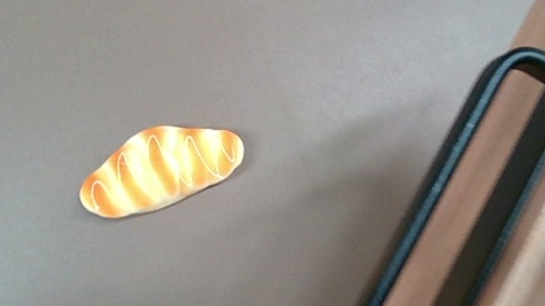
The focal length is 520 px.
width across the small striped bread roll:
6.0 cm
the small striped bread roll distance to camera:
40.5 cm
